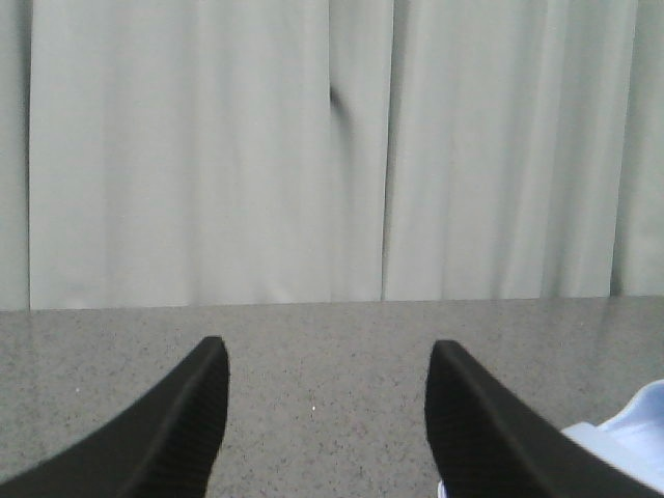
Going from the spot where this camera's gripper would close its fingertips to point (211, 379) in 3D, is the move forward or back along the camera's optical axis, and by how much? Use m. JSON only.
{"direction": "back", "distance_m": 0.024}

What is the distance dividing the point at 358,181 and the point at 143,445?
24.82 inches

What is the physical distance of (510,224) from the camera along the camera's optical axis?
2.511 feet

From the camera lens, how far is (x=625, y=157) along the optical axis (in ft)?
2.696

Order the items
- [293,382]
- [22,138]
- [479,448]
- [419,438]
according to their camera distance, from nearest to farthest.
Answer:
[479,448] → [419,438] → [293,382] → [22,138]

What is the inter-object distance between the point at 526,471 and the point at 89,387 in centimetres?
46.8

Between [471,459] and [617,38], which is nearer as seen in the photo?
[471,459]

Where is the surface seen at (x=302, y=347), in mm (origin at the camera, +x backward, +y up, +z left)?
(-563, -131, 33)

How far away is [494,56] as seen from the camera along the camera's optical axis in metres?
0.716

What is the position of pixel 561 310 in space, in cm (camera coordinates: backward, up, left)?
(-74.0, -11.8, -32.9)

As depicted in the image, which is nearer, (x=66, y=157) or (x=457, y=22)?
(x=66, y=157)

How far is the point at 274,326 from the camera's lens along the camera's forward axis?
61.3cm

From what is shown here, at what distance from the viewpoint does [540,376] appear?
53.9cm

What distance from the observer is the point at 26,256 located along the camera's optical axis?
61.0cm

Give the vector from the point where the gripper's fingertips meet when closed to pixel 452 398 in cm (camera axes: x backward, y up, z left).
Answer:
(1.9, 0.1, -2.3)

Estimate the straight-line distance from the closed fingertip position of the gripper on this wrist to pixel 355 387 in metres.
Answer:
0.389

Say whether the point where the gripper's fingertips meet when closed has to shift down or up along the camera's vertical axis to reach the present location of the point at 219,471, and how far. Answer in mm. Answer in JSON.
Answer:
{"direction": "down", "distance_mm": 137}

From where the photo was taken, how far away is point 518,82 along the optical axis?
731 mm

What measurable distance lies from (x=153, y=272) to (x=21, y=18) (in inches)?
12.47

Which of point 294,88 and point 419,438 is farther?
point 294,88

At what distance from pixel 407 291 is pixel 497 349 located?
0.563 feet

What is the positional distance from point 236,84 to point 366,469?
470 millimetres

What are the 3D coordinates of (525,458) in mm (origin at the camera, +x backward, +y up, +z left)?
(-72, -32, -27)

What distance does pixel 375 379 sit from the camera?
19.86 inches

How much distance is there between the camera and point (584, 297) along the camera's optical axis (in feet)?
2.649

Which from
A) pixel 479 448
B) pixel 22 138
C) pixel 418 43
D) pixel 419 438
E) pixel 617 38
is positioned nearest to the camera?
pixel 479 448
